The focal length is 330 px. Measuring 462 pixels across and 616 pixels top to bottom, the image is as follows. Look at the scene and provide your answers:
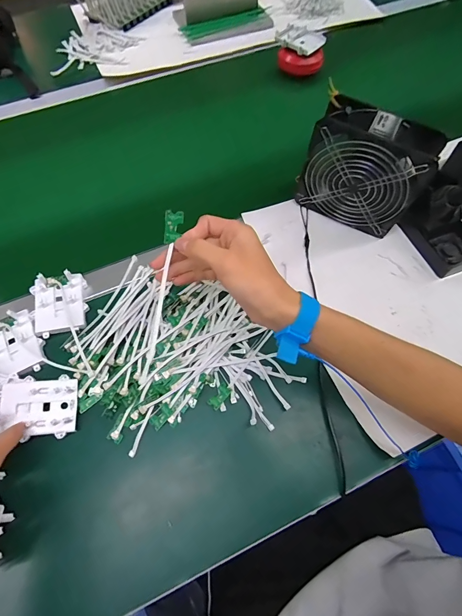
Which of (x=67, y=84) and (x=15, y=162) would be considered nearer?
(x=67, y=84)

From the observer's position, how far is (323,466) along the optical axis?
0.370m

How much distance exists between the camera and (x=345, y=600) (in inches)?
15.08

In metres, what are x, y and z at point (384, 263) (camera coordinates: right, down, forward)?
(0.227, -0.066, 0.482)

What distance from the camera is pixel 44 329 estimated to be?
422 mm

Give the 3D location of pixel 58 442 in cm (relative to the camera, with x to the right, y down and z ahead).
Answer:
(-19.6, 15.3, 37.2)

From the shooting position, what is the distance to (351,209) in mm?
474

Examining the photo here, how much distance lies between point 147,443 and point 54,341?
183 millimetres

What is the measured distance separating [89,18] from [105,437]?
0.905 metres

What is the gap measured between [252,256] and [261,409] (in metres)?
0.195

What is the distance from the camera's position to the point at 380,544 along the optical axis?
414mm

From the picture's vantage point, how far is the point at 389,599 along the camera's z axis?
36.2 cm

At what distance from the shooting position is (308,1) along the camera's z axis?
73.9 centimetres

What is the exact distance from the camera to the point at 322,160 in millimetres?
429

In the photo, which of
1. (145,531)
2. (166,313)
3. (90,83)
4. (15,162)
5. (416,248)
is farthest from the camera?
(15,162)

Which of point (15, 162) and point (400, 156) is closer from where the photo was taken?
point (400, 156)

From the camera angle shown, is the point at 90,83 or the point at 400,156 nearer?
the point at 400,156

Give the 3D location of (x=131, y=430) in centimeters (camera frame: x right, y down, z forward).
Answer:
(-11.7, 14.3, 38.4)

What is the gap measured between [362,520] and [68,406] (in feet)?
1.419

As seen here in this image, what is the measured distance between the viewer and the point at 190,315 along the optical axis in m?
0.423

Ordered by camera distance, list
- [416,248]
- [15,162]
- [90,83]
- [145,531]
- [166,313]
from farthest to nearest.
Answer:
[15,162]
[90,83]
[416,248]
[166,313]
[145,531]

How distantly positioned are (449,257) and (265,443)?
0.366m

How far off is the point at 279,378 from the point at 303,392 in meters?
0.033
